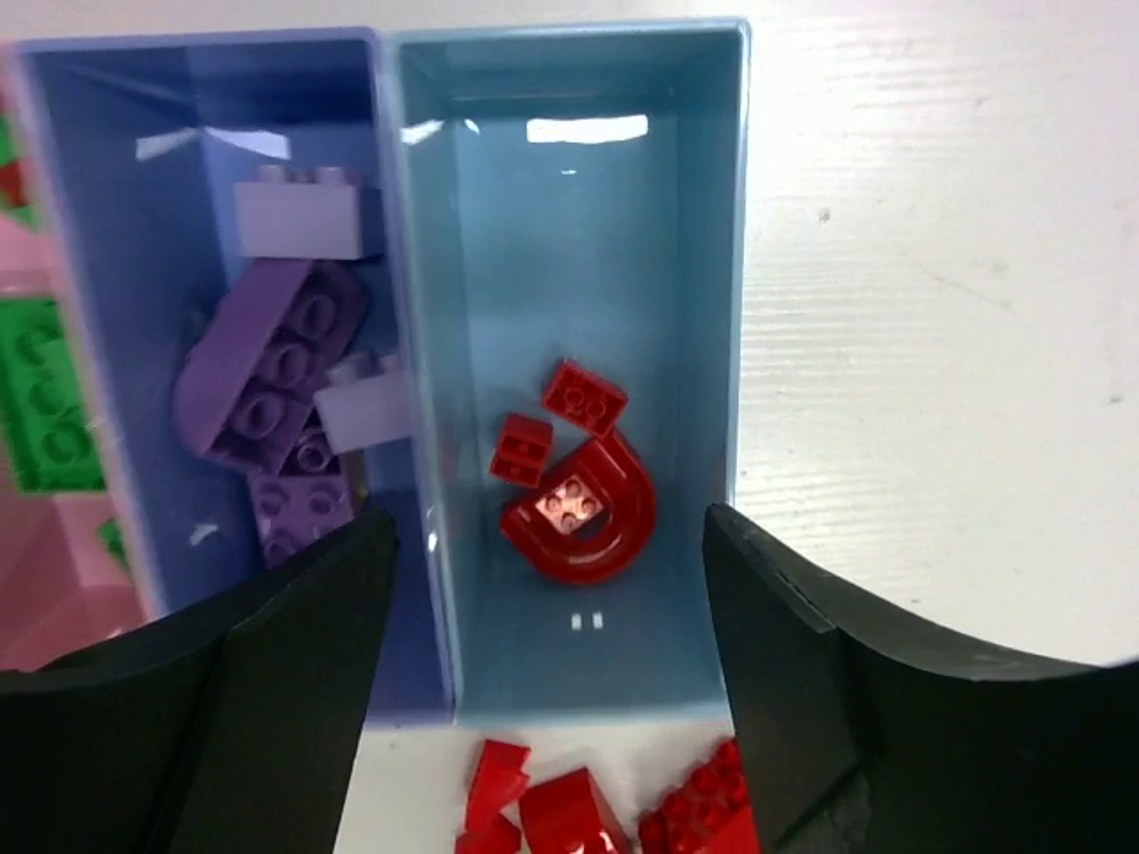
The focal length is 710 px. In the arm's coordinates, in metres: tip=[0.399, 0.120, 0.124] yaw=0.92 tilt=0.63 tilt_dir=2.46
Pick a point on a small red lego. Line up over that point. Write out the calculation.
Small red lego: pixel (579, 395)
Where the gripper would land: (552, 433)
Offset right in the image ~ 0.009 m
Offset up in the image ~ 0.012 m
Image right, in the arm's axes = (cos(yaw), sin(yaw)) = (cos(0.92), sin(0.92)) = (0.606, 0.796)
Image up, in the arm's axes = (-sin(yaw), cos(yaw)) = (-0.796, 0.606)
Move = offset right * image right + offset up * image up = 0.009 * (0.606, 0.796) + 0.012 * (-0.796, 0.606) = (-0.004, 0.014) m
Target = tip + move = (0.399, 0.120) + (-0.004, 0.014) = (0.395, 0.134) m
Distance to move = sqrt((-0.004)**2 + 0.014**2) = 0.015 m
Lined up before the move (within 0.02 m)? 0.015 < 0.02, so yes
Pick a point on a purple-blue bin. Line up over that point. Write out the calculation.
Purple-blue bin: pixel (148, 125)
Where the gripper would land: (552, 433)
Offset right in the image ~ -0.102 m
Offset up in the image ~ 0.089 m
Image right, in the arm's axes = (cos(yaw), sin(yaw)) = (cos(0.92), sin(0.92)) = (0.606, 0.796)
Image up, in the arm's axes = (-sin(yaw), cos(yaw)) = (-0.796, 0.606)
Move = offset right * image right + offset up * image up = -0.102 * (0.606, 0.796) + 0.089 * (-0.796, 0.606) = (-0.133, -0.027) m
Target = tip + move = (0.399, 0.120) + (-0.133, -0.027) = (0.266, 0.093) m
Distance to move = sqrt((-0.133)**2 + (-0.027)**2) = 0.136 m
Lined up before the move (within 0.02 m)? 0.136 >= 0.02, so no
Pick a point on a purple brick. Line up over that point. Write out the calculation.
Purple brick: pixel (290, 315)
Where the gripper would land: (552, 433)
Offset right in the image ~ -0.071 m
Offset up in the image ~ 0.040 m
Image right, in the arm's axes = (cos(yaw), sin(yaw)) = (cos(0.92), sin(0.92)) = (0.606, 0.796)
Image up, in the arm's axes = (-sin(yaw), cos(yaw)) = (-0.796, 0.606)
Move = offset right * image right + offset up * image up = -0.071 * (0.606, 0.796) + 0.040 * (-0.796, 0.606) = (-0.075, -0.032) m
Target = tip + move = (0.399, 0.120) + (-0.075, -0.032) = (0.324, 0.088) m
Distance to move = sqrt((-0.075)**2 + (-0.032)**2) = 0.082 m
Lined up before the move (within 0.02 m)? 0.082 >= 0.02, so no
